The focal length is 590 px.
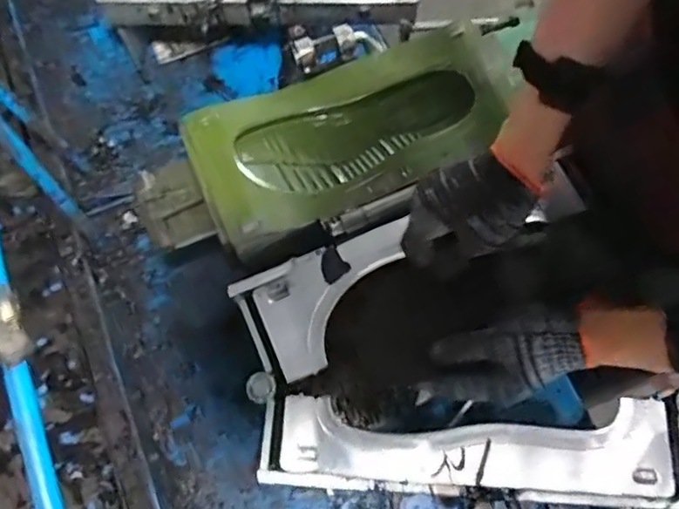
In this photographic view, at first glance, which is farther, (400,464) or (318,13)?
(318,13)

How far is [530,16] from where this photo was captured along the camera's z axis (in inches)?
73.11

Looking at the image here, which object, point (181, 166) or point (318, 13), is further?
point (318, 13)

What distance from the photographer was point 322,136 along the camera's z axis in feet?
2.207

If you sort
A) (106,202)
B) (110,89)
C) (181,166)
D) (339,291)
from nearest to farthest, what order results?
(339,291) → (181,166) → (106,202) → (110,89)

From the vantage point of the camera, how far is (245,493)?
0.687 m

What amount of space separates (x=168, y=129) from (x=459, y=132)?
0.441m

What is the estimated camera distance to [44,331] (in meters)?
1.519

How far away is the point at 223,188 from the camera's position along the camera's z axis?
635mm

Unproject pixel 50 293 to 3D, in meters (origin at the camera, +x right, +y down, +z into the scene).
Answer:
(-0.787, 0.106, 1.598)

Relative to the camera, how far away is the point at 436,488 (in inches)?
20.76

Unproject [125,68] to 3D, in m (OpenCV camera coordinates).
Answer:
(-0.328, -0.286, 0.899)

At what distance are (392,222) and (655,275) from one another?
0.787ft

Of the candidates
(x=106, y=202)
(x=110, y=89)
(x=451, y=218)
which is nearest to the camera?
(x=451, y=218)

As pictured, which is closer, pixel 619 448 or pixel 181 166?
pixel 619 448

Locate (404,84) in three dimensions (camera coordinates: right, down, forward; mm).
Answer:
(75, -197, 677)

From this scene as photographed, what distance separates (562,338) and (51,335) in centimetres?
140.2

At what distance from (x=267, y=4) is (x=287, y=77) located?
0.568 ft

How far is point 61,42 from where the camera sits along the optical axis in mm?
920

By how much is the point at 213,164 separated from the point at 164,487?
1.251 ft

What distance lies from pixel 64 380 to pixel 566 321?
135.1cm

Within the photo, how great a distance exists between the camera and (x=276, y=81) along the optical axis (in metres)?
0.877

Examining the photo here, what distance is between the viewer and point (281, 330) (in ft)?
1.914
